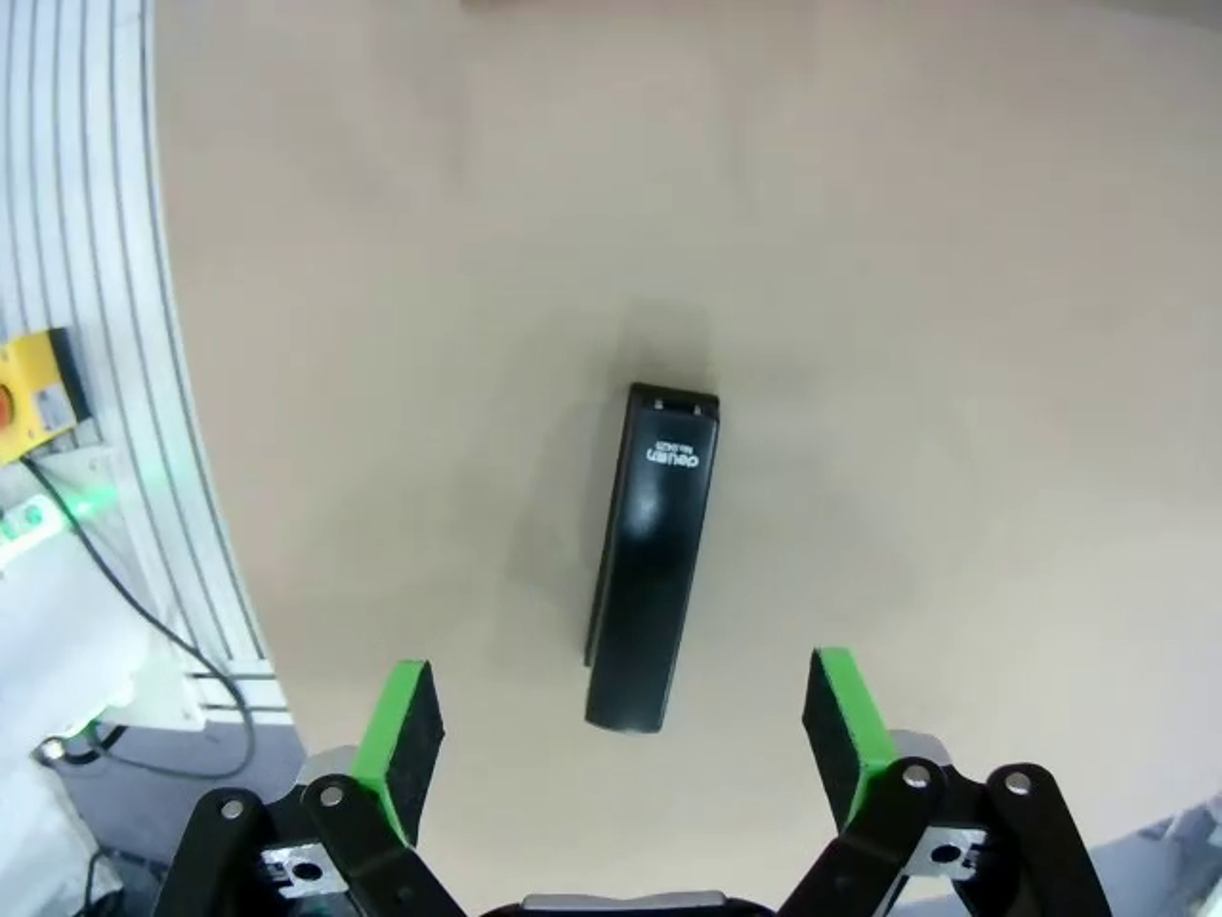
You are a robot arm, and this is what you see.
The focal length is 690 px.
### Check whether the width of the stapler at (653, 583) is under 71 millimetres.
Yep

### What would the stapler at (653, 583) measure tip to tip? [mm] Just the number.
118

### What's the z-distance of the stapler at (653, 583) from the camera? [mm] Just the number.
223

